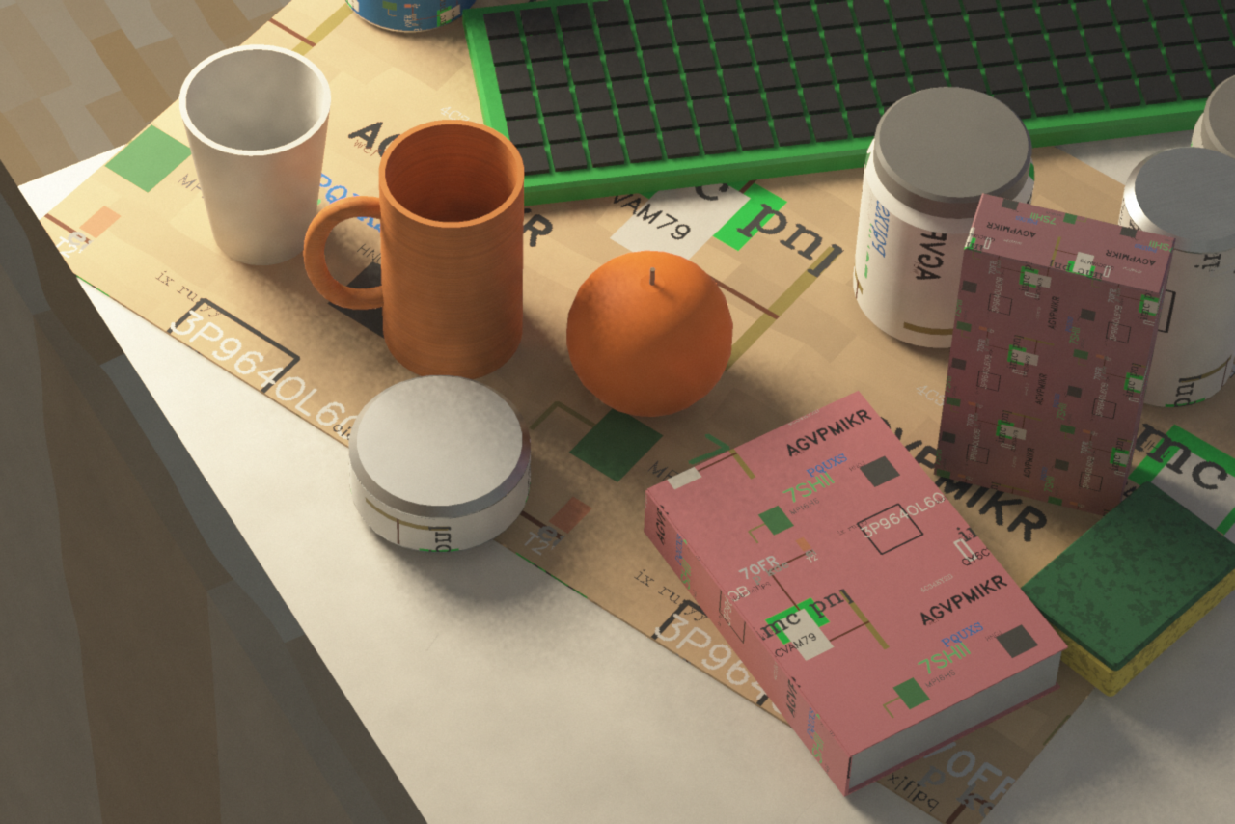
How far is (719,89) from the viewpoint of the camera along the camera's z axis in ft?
6.870

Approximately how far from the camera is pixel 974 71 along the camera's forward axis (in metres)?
2.106

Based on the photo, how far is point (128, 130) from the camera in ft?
11.028

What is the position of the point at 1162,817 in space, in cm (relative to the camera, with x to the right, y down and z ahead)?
(24.3, 18.1, 184.7)

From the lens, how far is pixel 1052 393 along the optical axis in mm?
1893

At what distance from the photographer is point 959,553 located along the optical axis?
74.58 inches

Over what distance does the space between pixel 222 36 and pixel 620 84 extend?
1.384 metres

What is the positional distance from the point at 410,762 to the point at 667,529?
164mm

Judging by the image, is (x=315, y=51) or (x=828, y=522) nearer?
(x=828, y=522)

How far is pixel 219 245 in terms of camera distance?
6.690ft

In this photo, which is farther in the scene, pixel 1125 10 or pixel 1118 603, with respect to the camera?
pixel 1125 10

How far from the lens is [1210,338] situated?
1.950 m

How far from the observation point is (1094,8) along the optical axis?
7.010ft

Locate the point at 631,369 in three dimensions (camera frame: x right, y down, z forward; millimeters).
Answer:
(7, -20, 1932)

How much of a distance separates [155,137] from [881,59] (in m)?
0.371

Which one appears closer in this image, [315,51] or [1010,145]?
[1010,145]

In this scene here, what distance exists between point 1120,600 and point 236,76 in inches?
19.65
